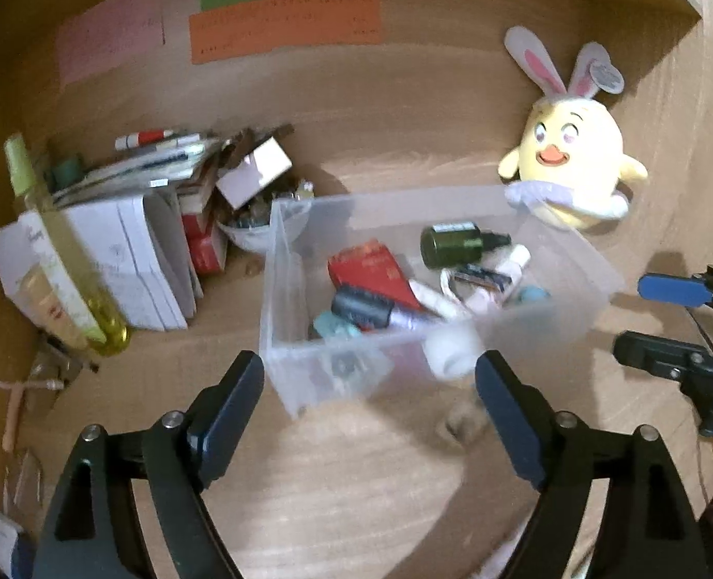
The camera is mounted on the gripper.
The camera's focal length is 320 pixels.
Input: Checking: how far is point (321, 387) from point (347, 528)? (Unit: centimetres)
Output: 9.1
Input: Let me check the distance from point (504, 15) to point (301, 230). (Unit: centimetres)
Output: 37.7
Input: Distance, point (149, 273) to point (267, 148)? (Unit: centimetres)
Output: 15.6
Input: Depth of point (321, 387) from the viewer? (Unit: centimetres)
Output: 18.8
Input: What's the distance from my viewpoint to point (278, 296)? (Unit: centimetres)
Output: 19.8
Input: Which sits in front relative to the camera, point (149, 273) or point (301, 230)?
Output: point (149, 273)
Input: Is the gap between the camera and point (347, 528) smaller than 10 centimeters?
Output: no
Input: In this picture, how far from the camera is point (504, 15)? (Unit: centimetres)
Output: 25.7
